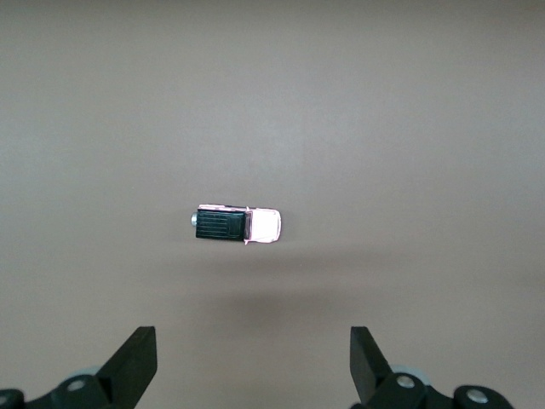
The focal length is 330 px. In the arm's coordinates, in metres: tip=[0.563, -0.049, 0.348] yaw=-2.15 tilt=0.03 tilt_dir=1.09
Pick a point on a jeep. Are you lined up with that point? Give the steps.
Jeep: pixel (238, 225)
Spot straight below the gripper: (275, 228)
Offset right in the picture ≈ -0.053 m
Offset up in the picture ≈ 0.008 m
Picture right, in the arm's axes = (cos(yaw), sin(yaw)) = (cos(-2.15), sin(-2.15)) = (-0.547, -0.837)
Picture up, in the arm's axes = (-sin(yaw), cos(yaw)) = (0.837, -0.547)
Move = offset right × picture right + offset up × picture up = -0.053 × (-0.547, -0.837) + 0.008 × (0.837, -0.547) = (0.036, 0.040) m
New position = tip + move = (0.563, -0.049) + (0.036, 0.040) = (0.599, -0.009) m
Length of the move = √(0.036² + 0.040²) = 0.054 m
Lined up (within 0.02 m)? 0.054 ≥ 0.02, so no
